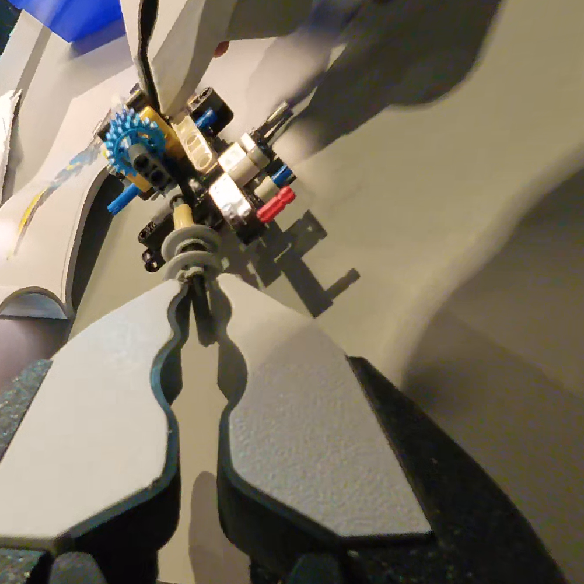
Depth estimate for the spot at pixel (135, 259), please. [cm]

Somewhere near 23.0 cm.

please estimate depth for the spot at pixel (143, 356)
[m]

Maybe 0.091 m.

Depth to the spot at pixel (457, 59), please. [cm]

The spot at pixel (457, 59) sits about 17.4 cm away.

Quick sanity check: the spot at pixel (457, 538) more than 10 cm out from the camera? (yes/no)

No.

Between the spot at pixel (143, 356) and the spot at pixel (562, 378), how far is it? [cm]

Close to 9.3 cm.

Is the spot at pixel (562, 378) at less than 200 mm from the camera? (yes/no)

Yes.

